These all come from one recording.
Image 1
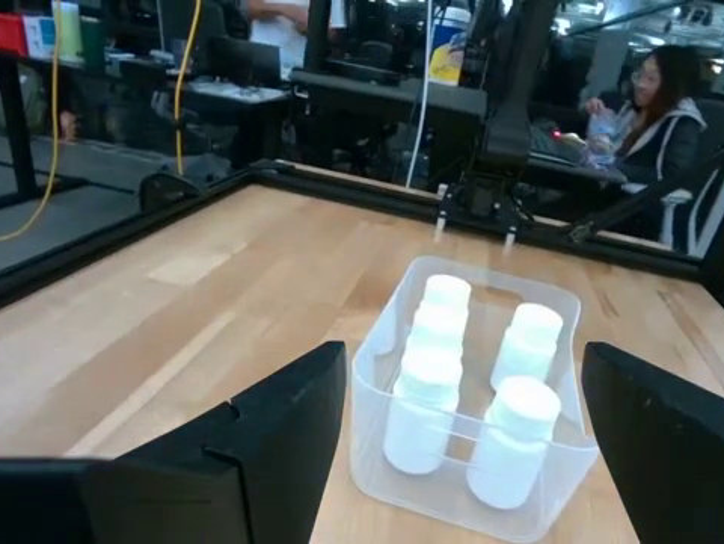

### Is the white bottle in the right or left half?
Right

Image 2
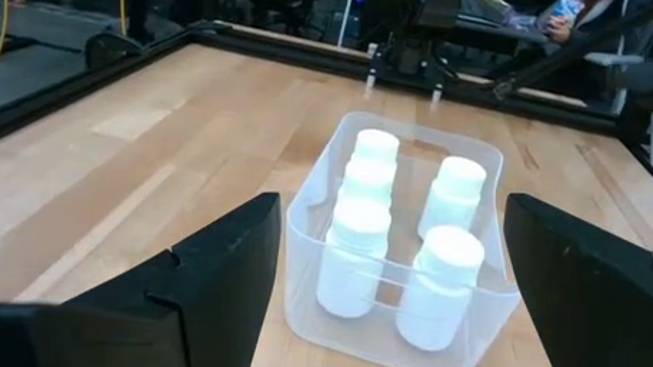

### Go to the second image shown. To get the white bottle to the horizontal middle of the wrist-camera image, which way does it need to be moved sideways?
Left

